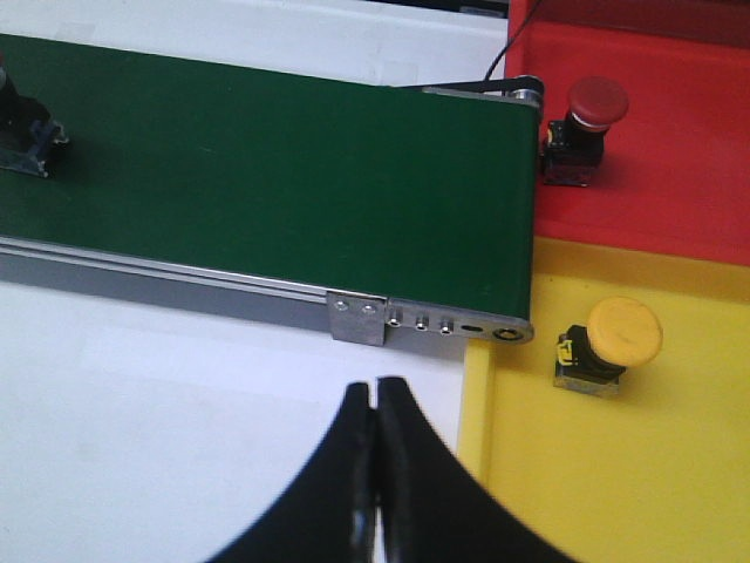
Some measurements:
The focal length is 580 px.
estimated width of the red button at column 598, row 100 (metres) = 0.036
the yellow tray camera distance (metres) = 0.335
the yellow button at column 624, row 329 physical width (metres) = 0.036
